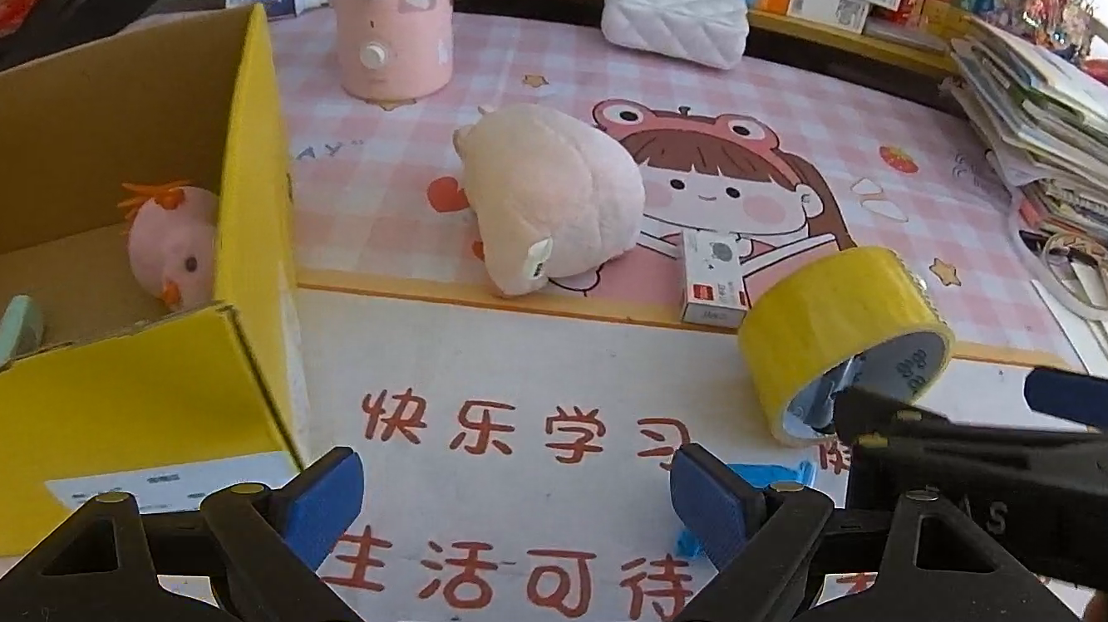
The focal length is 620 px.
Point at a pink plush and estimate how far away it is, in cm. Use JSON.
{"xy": [549, 198], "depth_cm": 25.1}
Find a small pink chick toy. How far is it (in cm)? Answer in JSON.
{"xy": [174, 252], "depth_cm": 24.0}
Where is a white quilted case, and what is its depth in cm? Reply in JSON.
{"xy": [675, 17], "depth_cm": 45.1}
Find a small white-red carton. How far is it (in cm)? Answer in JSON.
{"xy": [713, 277], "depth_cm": 29.2}
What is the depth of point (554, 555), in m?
0.211
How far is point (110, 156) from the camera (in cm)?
27.9
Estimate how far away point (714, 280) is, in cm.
29.1
